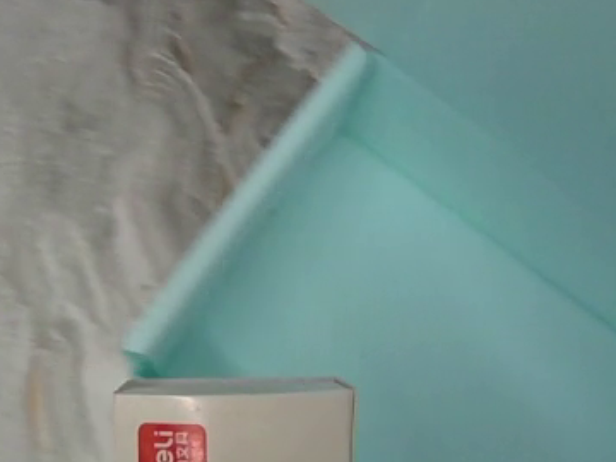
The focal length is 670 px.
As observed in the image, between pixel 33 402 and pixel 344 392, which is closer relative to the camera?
pixel 344 392

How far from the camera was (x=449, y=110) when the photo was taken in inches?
7.17

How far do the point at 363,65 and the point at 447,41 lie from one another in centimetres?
2.6

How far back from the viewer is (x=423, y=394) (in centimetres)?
20.3

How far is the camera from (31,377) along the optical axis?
0.180 m

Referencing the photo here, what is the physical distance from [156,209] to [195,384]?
122mm

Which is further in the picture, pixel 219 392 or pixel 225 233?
pixel 225 233

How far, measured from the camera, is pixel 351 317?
0.205 m

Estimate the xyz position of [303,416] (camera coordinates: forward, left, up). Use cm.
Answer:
(8.0, 0.1, -2.2)

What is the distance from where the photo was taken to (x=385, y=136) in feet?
0.692

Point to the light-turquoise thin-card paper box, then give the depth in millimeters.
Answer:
[479,305], 214 millimeters

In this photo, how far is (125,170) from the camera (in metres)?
0.202

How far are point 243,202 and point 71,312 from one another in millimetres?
66

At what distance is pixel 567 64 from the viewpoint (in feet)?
0.485

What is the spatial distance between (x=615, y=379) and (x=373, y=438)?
0.263 ft

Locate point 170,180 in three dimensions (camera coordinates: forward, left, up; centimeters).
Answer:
(20.4, 4.3, 1.5)

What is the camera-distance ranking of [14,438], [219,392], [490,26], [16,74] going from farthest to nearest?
1. [16,74]
2. [14,438]
3. [490,26]
4. [219,392]

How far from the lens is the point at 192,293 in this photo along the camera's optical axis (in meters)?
0.155
